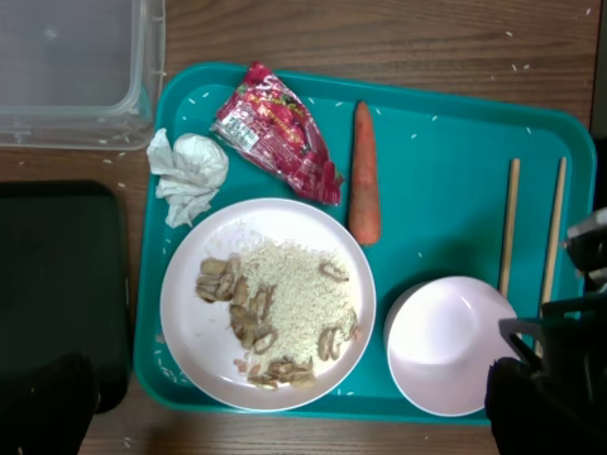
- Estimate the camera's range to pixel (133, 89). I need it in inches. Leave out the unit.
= 10.2
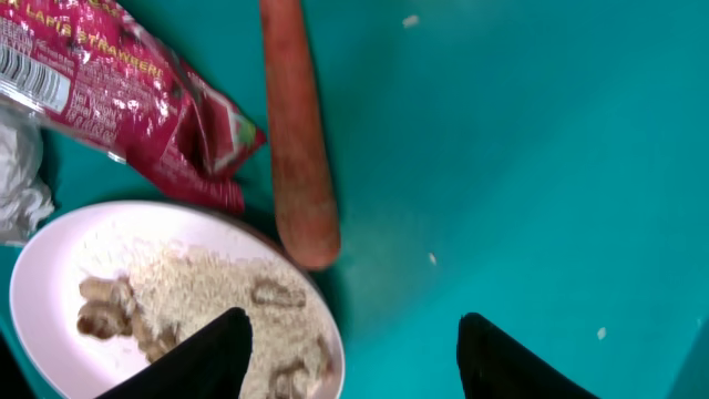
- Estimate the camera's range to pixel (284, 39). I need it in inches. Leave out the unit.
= 5.4
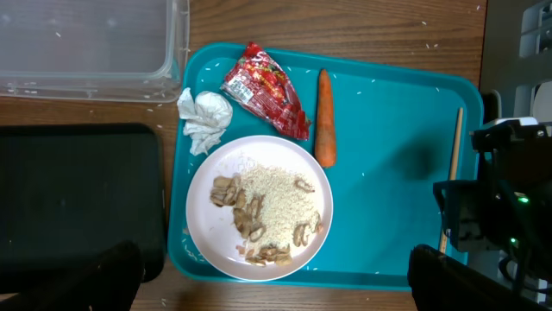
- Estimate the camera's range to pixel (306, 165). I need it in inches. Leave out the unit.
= 14.4
